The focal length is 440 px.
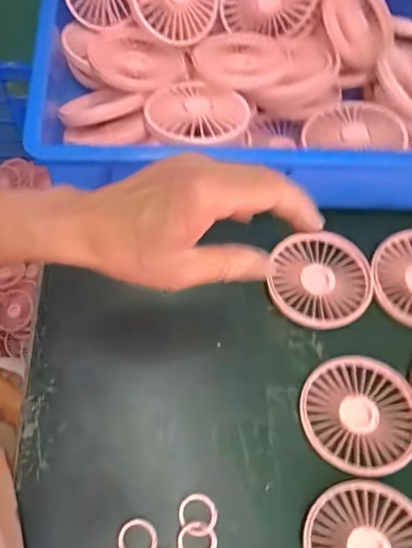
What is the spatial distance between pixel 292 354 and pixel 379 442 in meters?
0.090

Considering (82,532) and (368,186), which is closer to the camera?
(82,532)

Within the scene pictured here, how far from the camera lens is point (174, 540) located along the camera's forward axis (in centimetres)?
30.1

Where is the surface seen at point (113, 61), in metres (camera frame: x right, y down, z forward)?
(-0.089, -0.189, 0.413)

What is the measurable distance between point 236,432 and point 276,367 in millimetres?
65

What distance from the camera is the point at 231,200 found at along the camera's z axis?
253 millimetres

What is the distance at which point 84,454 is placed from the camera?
322 mm

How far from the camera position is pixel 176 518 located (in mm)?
310

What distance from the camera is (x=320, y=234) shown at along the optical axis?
428mm

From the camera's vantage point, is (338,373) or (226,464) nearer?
(226,464)

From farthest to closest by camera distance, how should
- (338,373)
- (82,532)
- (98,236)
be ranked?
1. (338,373)
2. (82,532)
3. (98,236)

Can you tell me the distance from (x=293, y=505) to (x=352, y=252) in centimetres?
22.2

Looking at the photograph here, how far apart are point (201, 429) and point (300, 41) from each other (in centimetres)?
38.1

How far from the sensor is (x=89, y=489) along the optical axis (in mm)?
311

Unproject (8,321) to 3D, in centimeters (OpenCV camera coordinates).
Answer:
(-40.0, 10.1, 82.6)

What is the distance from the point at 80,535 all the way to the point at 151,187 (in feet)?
0.817

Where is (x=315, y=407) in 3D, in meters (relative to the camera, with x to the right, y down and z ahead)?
(0.082, 0.110, 0.364)

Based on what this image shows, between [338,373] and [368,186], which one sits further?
[368,186]

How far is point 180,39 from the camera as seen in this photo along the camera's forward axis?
435 millimetres

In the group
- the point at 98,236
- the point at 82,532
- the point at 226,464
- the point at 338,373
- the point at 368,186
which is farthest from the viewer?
the point at 368,186

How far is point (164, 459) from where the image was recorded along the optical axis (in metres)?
0.330

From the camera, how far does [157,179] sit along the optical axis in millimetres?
260

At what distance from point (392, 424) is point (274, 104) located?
295 mm
